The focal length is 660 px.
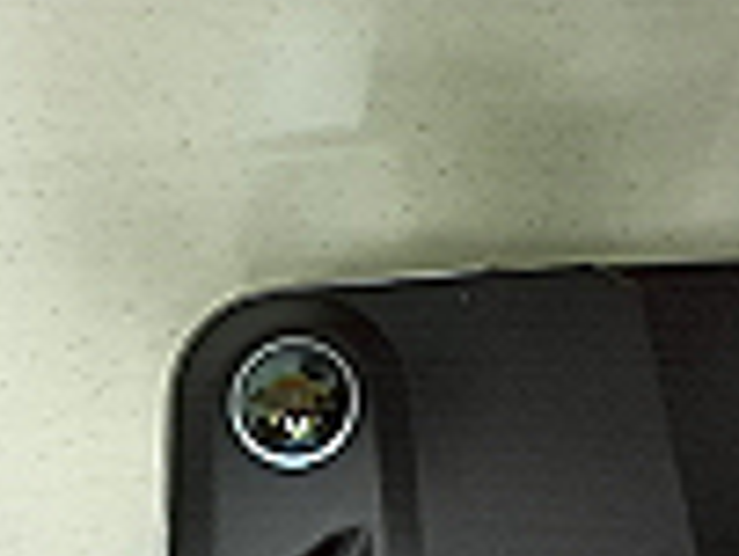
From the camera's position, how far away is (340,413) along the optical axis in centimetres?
28.4

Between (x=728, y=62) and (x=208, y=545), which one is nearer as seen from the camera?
(x=208, y=545)

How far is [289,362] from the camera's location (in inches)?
11.27

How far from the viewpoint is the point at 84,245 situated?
59.1 centimetres

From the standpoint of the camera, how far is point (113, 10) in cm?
64.5

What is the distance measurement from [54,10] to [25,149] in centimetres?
13.7

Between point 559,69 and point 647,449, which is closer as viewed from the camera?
point 647,449

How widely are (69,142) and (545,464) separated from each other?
0.504 meters

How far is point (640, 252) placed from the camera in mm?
626

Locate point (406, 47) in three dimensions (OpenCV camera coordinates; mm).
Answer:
(37, -229, 657)

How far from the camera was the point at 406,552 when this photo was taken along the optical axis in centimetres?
27.8

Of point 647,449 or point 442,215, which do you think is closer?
point 647,449

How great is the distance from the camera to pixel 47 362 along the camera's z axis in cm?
57.0

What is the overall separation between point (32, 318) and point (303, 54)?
12.93 inches

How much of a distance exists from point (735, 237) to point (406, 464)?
51.6 cm

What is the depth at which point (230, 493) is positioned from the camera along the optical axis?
0.281 meters

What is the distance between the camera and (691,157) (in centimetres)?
65.6

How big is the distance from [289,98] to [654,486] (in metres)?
0.479

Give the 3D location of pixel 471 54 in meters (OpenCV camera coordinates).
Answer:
(0.104, -0.226, 0.661)

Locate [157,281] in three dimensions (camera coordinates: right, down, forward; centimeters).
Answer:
(-17.5, 0.3, 58.7)

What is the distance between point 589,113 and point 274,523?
534 mm
